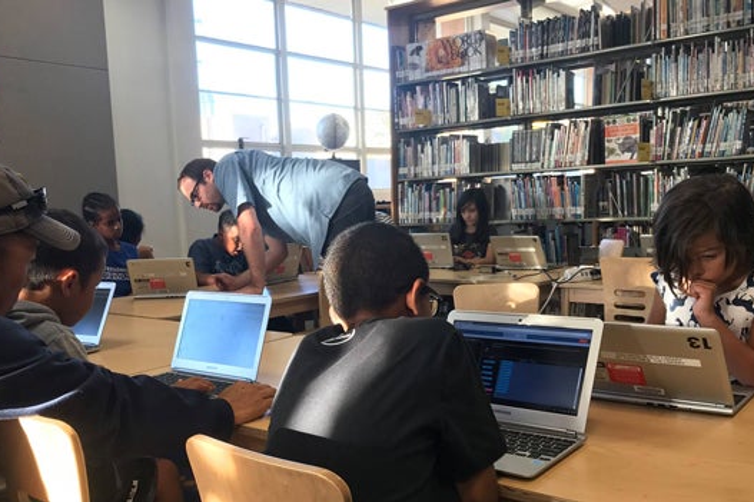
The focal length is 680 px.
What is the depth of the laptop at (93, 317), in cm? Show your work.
Endpoints: (105, 281), (86, 352)
Real size: about 27.2 cm
Size in the image = sqrt((105 - 86)^2 + (352 - 281)^2) = 73 px
Depth = focal length * real size / size in the image = 680 * 27.2 / 73 = 253.4 cm
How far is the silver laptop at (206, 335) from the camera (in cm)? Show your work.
Endpoints: (155, 377), (258, 377)
Real size: about 30.3 cm
Size in the image = 258 - 155 = 103 px
Depth = focal length * real size / size in the image = 680 * 30.3 / 103 = 200.0 cm
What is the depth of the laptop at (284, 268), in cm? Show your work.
Endpoints: (297, 245), (269, 284)
Real size: about 29.1 cm
Size in the image = sqrt((297 - 269)^2 + (284 - 245)^2) = 48 px
Depth = focal length * real size / size in the image = 680 * 29.1 / 48 = 412.2 cm
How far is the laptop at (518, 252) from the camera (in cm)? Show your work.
Endpoints: (489, 253), (545, 253)
Real size: about 34.3 cm
Size in the image = 545 - 489 = 56 px
Depth = focal length * real size / size in the image = 680 * 34.3 / 56 = 416.5 cm
